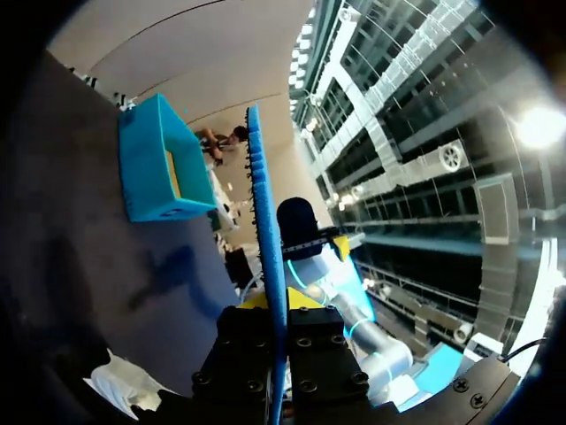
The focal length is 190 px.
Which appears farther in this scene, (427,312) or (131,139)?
(427,312)

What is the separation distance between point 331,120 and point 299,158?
13.288 ft

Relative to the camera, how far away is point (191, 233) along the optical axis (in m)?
0.682

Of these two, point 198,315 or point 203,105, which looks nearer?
point 198,315

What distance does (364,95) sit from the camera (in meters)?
3.563

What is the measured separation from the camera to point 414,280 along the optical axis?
4.642 meters

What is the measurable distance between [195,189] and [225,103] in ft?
5.912

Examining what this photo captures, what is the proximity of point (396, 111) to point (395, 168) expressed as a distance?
1518 millimetres

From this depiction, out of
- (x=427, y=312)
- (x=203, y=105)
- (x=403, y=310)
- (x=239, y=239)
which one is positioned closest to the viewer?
(x=203, y=105)

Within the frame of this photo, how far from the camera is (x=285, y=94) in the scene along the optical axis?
207.0cm

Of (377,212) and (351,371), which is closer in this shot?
(351,371)

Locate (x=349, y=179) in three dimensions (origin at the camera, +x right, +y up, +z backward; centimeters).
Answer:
(235.5, 129.7, -606.6)

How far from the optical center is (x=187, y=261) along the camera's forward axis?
566 mm

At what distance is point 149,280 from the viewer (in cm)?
32.6

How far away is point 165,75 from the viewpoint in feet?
3.577

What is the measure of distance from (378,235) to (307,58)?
6082 mm

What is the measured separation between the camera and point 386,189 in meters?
4.440

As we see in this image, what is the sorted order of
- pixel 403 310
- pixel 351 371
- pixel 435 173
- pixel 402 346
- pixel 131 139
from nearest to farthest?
pixel 351 371 → pixel 131 139 → pixel 402 346 → pixel 435 173 → pixel 403 310

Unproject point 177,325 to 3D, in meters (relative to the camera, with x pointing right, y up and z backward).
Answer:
(-0.257, -0.268, -0.354)

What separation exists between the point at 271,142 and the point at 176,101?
60.50 inches

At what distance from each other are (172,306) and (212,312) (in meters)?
0.253

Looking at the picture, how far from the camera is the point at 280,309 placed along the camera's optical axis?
72 mm

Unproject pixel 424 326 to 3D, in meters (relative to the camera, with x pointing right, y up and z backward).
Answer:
(4.942, -3.760, -4.165)
